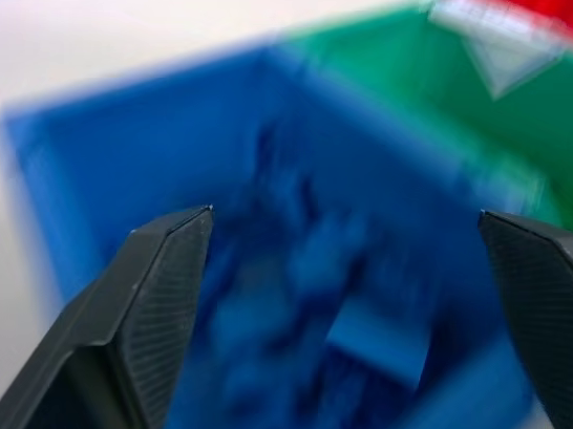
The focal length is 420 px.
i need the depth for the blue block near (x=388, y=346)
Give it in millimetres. Close to 148 mm.
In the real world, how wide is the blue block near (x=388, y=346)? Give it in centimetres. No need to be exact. My estimate is 2 cm.
